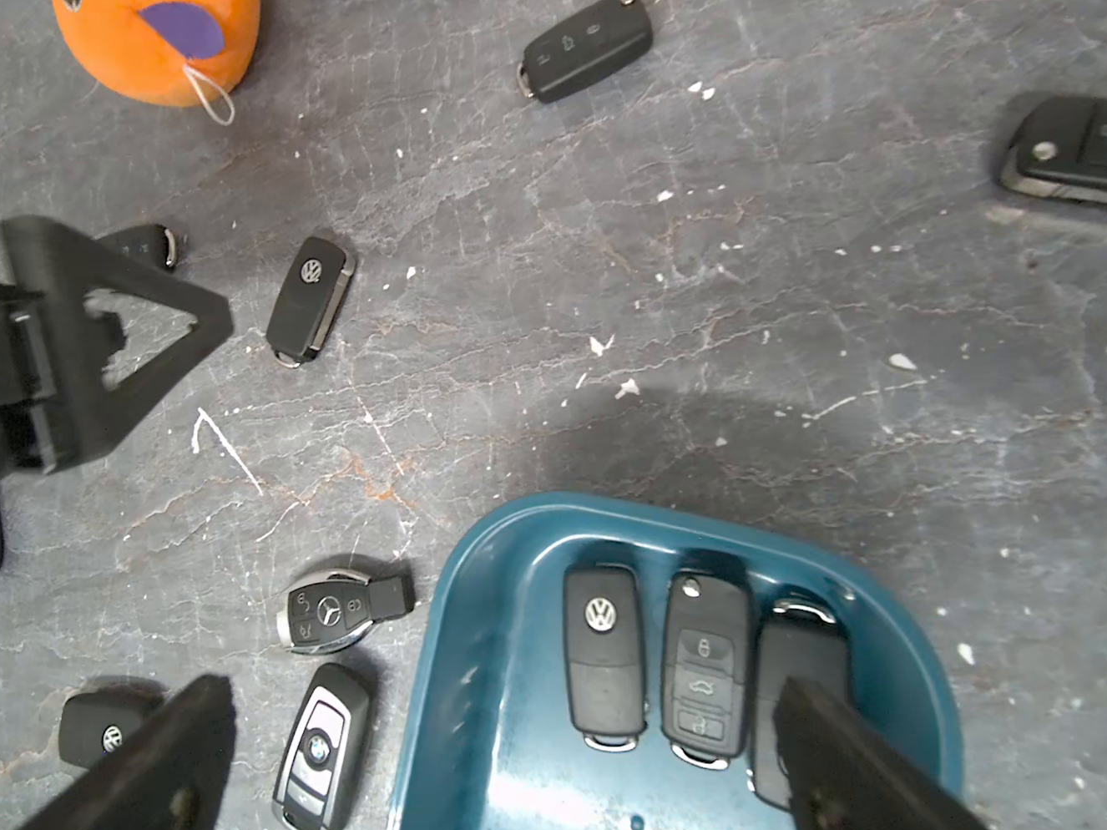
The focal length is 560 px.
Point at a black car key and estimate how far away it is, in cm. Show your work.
Position in the image: (606, 33)
Endpoints: (567, 18), (600, 79)
Apparent span = sqrt((600 - 567)^2 + (79 - 18)^2) = 69 px
Physical span ≈ 3.5 cm
Depth = focal length * physical span / apparent span = 560 * 3.5 / 69 = 28.4 cm
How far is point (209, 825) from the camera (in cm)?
8.6
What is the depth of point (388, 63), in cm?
33.6
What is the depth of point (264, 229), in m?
0.35
